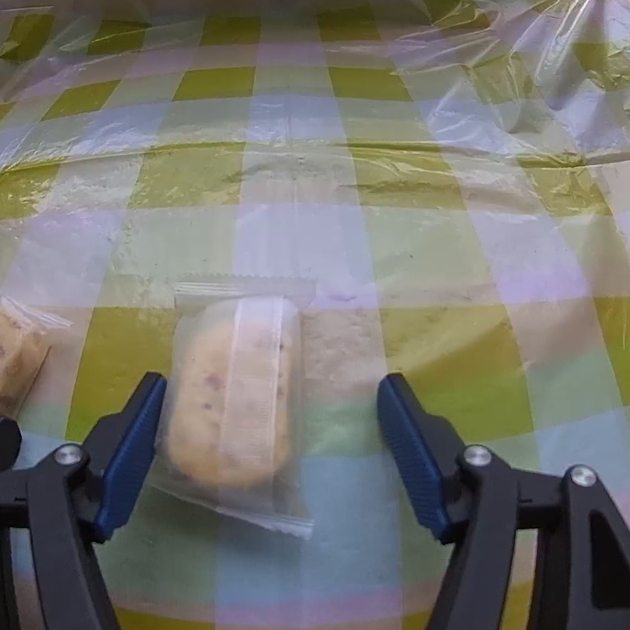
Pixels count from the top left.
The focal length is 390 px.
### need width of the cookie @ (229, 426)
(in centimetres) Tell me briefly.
The span of the cookie @ (229, 426) from edge to edge is 3.2 cm.

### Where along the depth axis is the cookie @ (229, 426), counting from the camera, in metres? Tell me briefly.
The depth of the cookie @ (229, 426) is 0.098 m.

